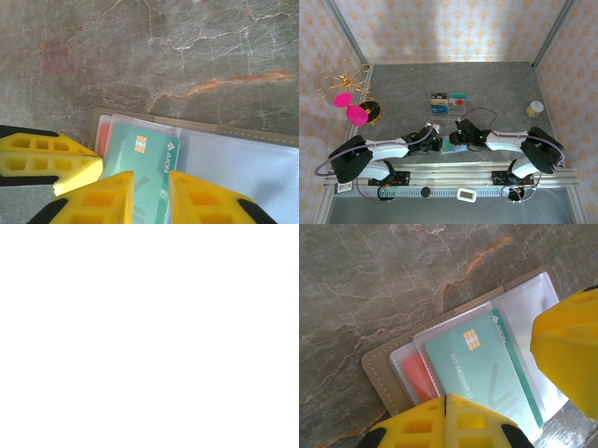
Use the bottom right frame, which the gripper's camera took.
Q: Give the depth of the red-orange card @ [415, 373] relative to the camera. Use a full sentence.
A: The red-orange card @ [415, 373] lies at roughly 9.3 cm from the camera.
Q: What distance is there between the spot at [317, 395] and the red-orange card @ [415, 373]? Use a full sentence.
A: A straight line from the spot at [317, 395] to the red-orange card @ [415, 373] would be 4.3 cm long.
Q: Camera-to-teal plastic chip card @ [486, 364] range? Use a full sentence.
A: The z-distance from the camera to the teal plastic chip card @ [486, 364] is 10.8 cm.
Q: Distance of the open olive-grey folding card holder @ [376, 373] from the lens? Use a full sentence.
A: The open olive-grey folding card holder @ [376, 373] has a depth from the camera of 9.0 cm.
Q: In this picture, how far from the camera is the spot at [556, 399]? Use a full sentence.
A: The camera sees the spot at [556, 399] at a depth of 13.6 cm.
Q: Depth ordering question: the spot at [591, 291] in front of the spot at [582, 396] relative to the camera?
A: No
